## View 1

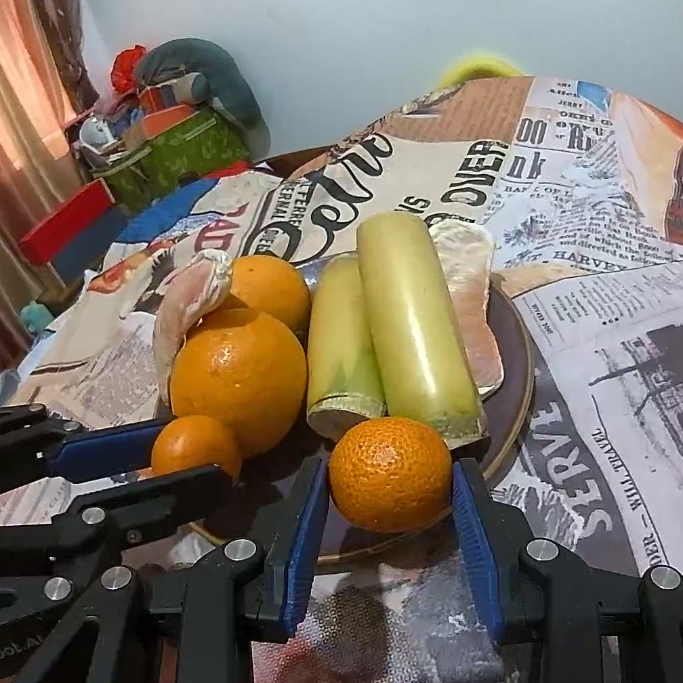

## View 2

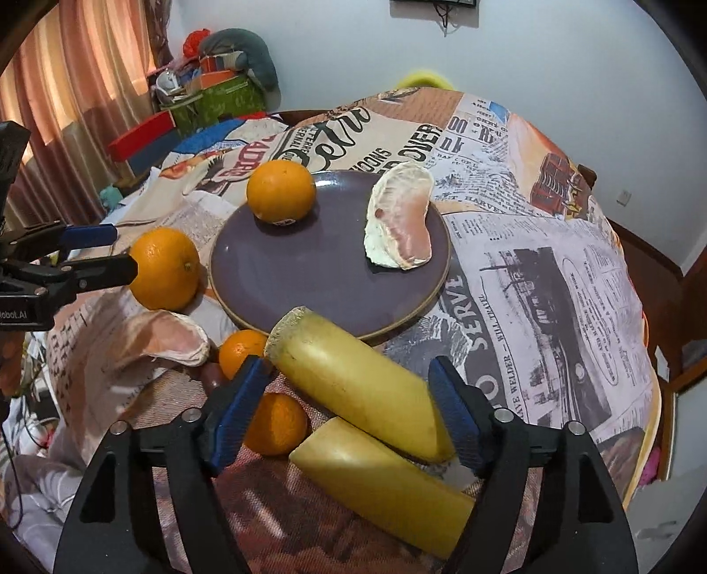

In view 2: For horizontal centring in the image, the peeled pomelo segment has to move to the right.
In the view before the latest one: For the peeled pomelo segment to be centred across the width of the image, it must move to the left.
